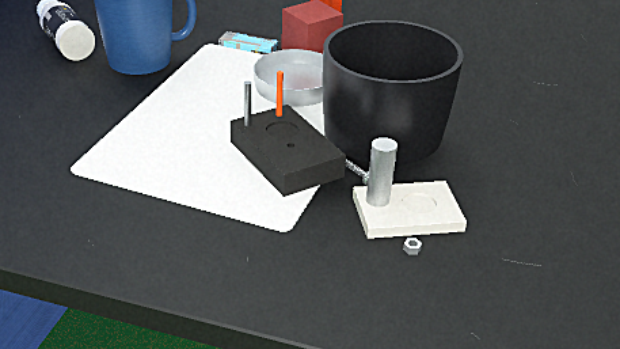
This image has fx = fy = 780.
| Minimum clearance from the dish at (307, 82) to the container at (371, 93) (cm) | 1.8 centimetres |
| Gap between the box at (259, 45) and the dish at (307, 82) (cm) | 3.3 centimetres |
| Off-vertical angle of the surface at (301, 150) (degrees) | 90° |
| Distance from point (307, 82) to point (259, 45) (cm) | 9.8 centimetres |
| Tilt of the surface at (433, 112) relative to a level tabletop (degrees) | 86° |
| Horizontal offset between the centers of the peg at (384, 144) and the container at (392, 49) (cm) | 12.9 centimetres |
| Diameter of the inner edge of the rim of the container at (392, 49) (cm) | 12.0 centimetres |
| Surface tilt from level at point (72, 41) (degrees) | 90° |
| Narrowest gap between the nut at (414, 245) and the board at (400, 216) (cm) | 1.2 centimetres |
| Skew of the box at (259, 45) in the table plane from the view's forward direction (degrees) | 73° |
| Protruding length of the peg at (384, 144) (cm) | 5.8 centimetres |
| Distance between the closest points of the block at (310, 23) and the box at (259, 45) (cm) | 0.6 centimetres |
